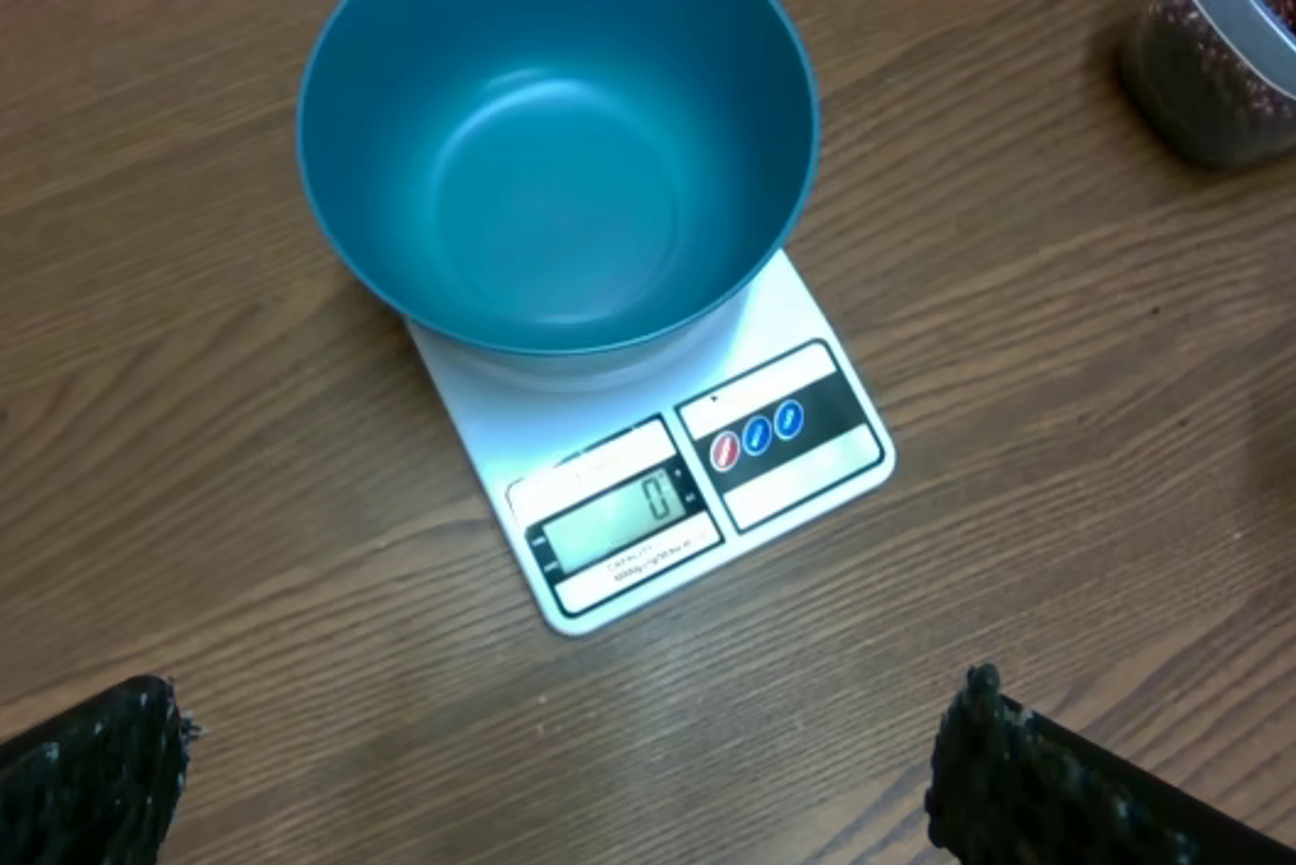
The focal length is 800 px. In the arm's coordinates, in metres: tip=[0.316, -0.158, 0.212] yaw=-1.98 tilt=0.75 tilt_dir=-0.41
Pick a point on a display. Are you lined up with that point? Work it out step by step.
Display: pixel (630, 510)
Going straight down, the gripper lands at: (567, 694)
Error right in the image ~ 0.024 m
Error up in the image ~ 0.068 m
Image right, in the arm's axes = (cos(yaw), sin(yaw)) = (cos(-1.98), sin(-1.98)) = (-0.398, -0.917)
Image up, in the arm's axes = (-sin(yaw), cos(yaw)) = (0.917, -0.398)
Move = error right * image right + error up * image up = 0.024 * (-0.398, -0.917) + 0.068 * (0.917, -0.398) = (0.053, -0.049) m
Goal = tip + move = (0.316, -0.158) + (0.053, -0.049) = (0.369, -0.207) m
Length of the move = sqrt(0.053**2 + (-0.049)**2) = 0.072 m
Lined up (within 0.02 m)? 0.072 >= 0.02, so no
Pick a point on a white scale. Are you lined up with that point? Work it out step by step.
White scale: pixel (662, 454)
Going straight down, the gripper lands at: (567, 694)
Error right in the image ~ 0.036 m
Error up in the image ~ 0.090 m
Image right, in the arm's axes = (cos(yaw), sin(yaw)) = (cos(-1.98), sin(-1.98)) = (-0.398, -0.917)
Image up, in the arm's axes = (-sin(yaw), cos(yaw)) = (0.917, -0.398)
Move = error right * image right + error up * image up = 0.036 * (-0.398, -0.917) + 0.090 * (0.917, -0.398) = (0.068, -0.069) m
Goal = tip + move = (0.316, -0.158) + (0.068, -0.069) = (0.384, -0.227) m
Length of the move = sqrt(0.068**2 + (-0.069)**2) = 0.097 m
Lined up (within 0.02 m)? 0.097 >= 0.02, so no
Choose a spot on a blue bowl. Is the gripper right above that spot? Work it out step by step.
Blue bowl: pixel (559, 145)
Going straight down, the gripper lands at: (567, 694)
Error right in the image ~ -0.005 m
Error up in the image ~ 0.212 m
Image right, in the arm's axes = (cos(yaw), sin(yaw)) = (cos(-1.98), sin(-1.98)) = (-0.398, -0.917)
Image up, in the arm's axes = (-sin(yaw), cos(yaw)) = (0.917, -0.398)
Move = error right * image right + error up * image up = -0.005 * (-0.398, -0.917) + 0.212 * (0.917, -0.398) = (0.196, -0.080) m
Goal = tip + move = (0.316, -0.158) + (0.196, -0.080) = (0.512, -0.238) m
Length of the move = sqrt(0.196**2 + (-0.080)**2) = 0.212 m
Lined up (within 0.02 m)? 0.212 >= 0.02, so no
